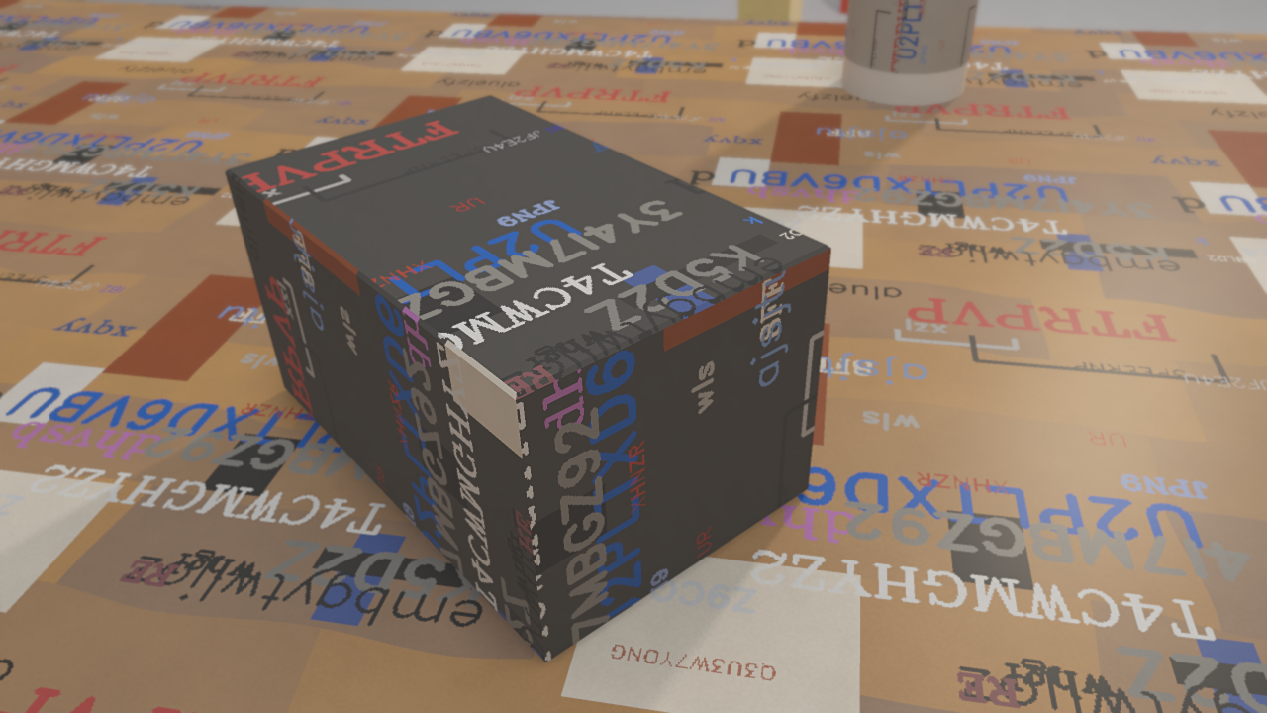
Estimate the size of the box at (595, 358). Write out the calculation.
Real size ≈ 14.5 cm
Edge pixels: (376, 127), (753, 524)
Size in pixels = sqrt((753 - 376)^2 + (524 - 127)^2) = 547 px
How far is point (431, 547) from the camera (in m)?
0.233
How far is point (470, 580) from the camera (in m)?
0.221
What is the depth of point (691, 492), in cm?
21.2
